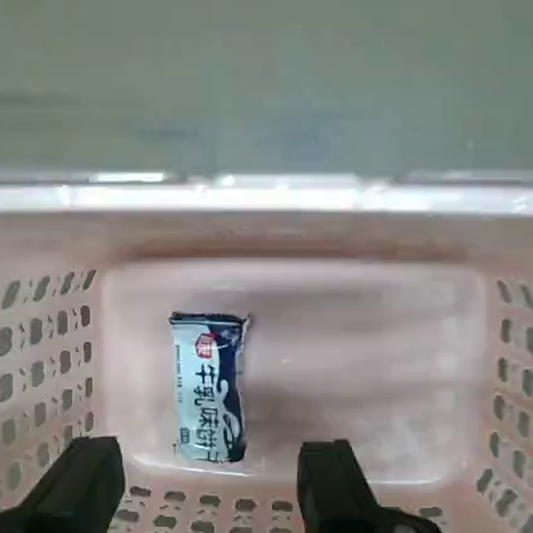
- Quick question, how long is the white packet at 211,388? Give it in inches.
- Maybe 3.5 in.
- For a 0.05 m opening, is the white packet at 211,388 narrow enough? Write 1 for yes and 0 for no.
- 1
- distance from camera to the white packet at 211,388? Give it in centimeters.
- The depth is 28.3 cm.
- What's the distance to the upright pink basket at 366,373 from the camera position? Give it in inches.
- 11.6 in, roughly.
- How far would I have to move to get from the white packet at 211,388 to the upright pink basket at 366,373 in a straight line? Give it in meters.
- About 0.095 m apart.
